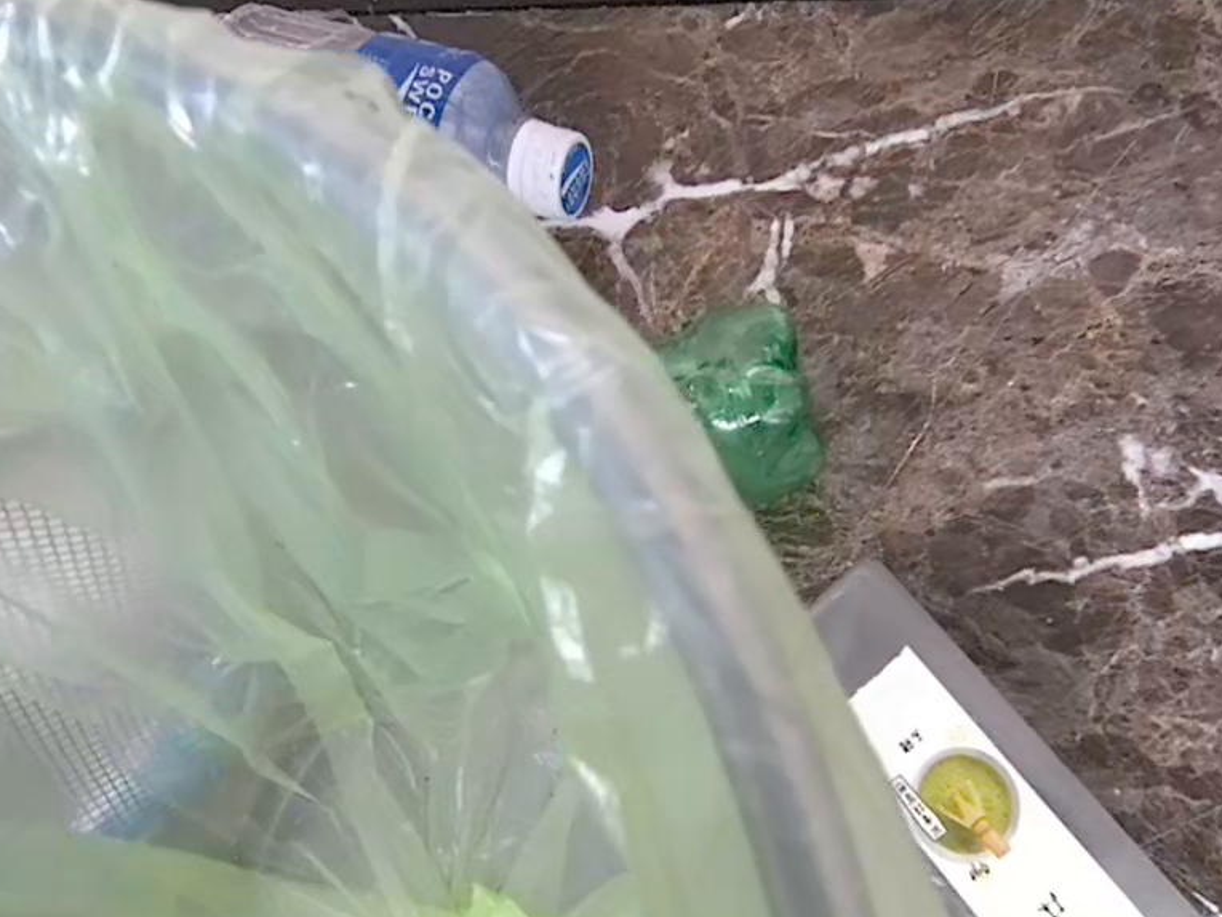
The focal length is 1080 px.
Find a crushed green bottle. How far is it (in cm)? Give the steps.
Position in the image: (734, 364)
Opposite edges: (711, 313), (810, 485)
Apparent span = sqrt((810 - 711)^2 + (485 - 313)^2) = 198 px
Real span: about 6.2 cm
Depth = focal length * real span / apparent span = 1080 * 6.2 / 198 = 33.8 cm
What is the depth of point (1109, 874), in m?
0.291
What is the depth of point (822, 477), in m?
0.388
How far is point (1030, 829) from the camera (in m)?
0.293
